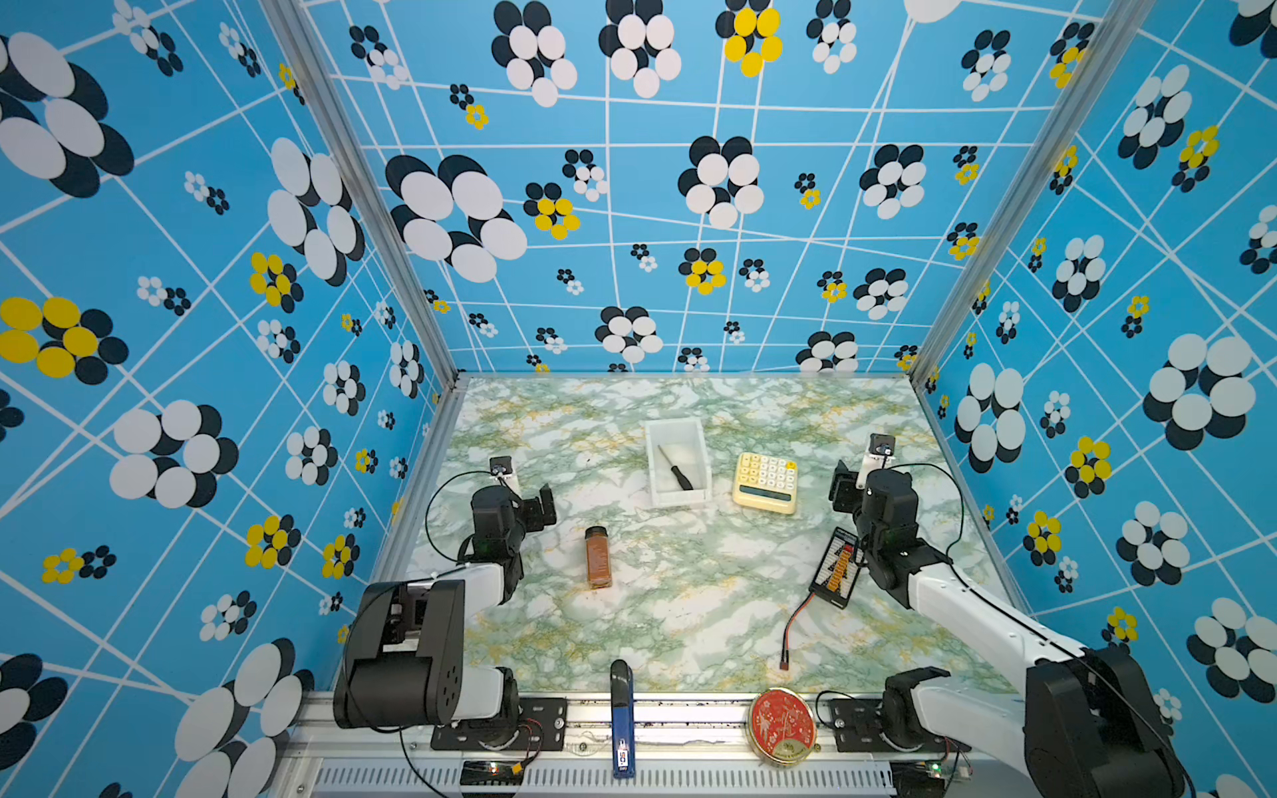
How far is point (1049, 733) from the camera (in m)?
0.421
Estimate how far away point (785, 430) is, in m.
1.118
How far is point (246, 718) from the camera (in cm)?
67.1
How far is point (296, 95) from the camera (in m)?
0.743
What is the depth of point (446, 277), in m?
1.057
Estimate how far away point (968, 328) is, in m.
1.070
